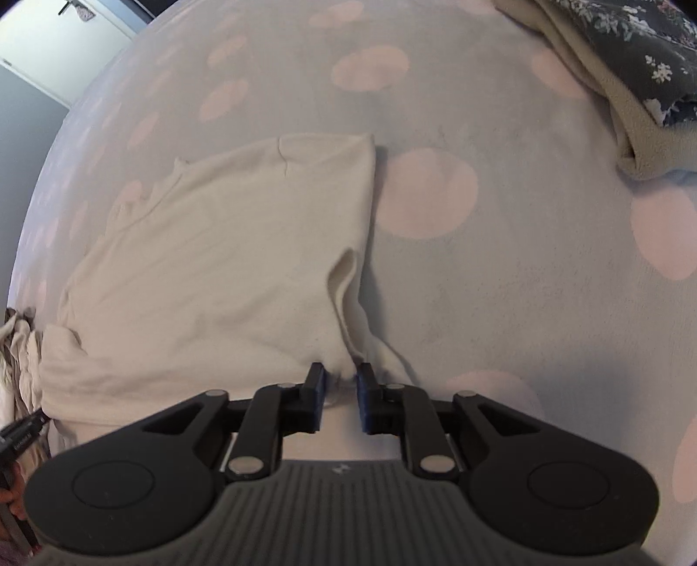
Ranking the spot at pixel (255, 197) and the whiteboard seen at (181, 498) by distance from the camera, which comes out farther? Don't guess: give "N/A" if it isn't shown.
N/A
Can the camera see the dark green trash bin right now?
No
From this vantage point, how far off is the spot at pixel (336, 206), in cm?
It's 21.0 centimeters away.
